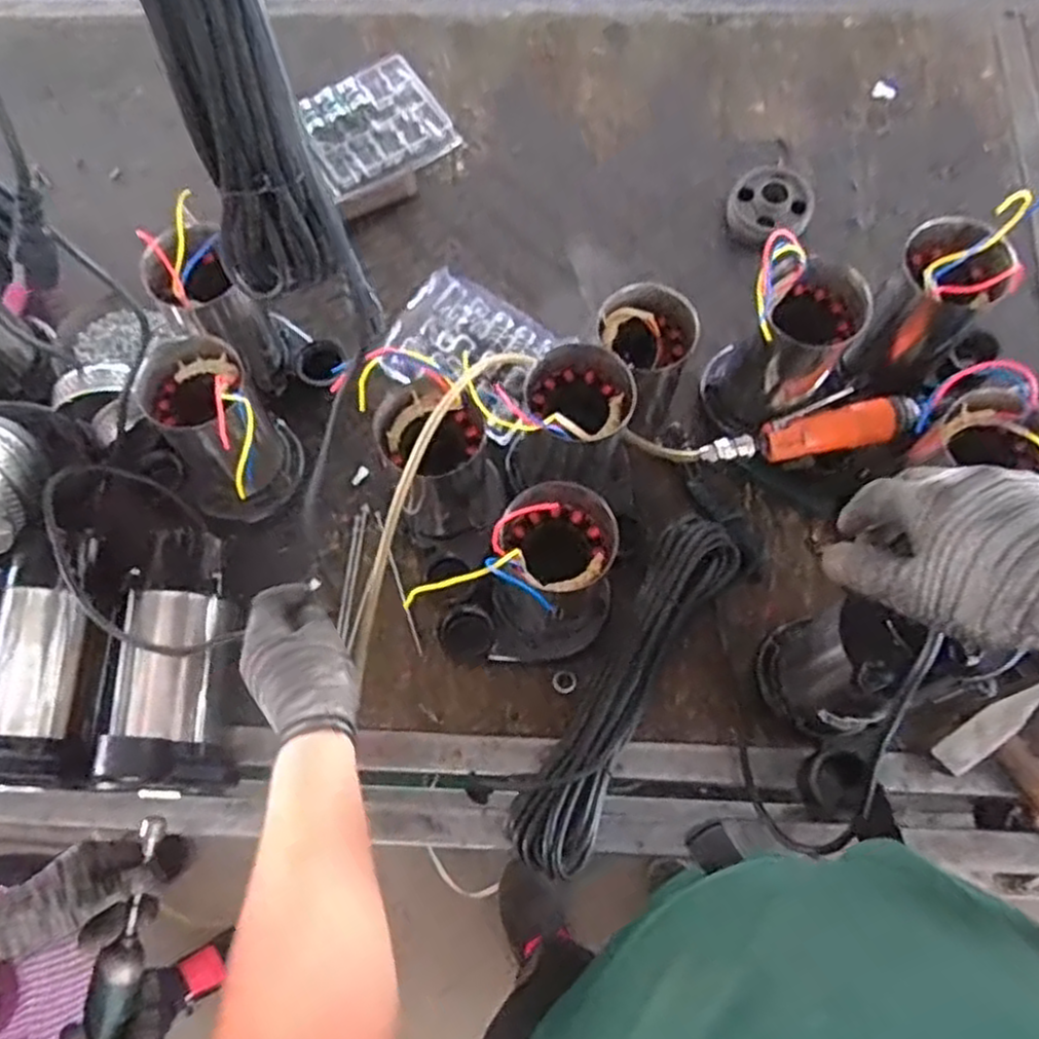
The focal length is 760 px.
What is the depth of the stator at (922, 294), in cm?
71.7
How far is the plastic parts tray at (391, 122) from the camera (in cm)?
91.1
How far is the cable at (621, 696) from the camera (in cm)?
70.4
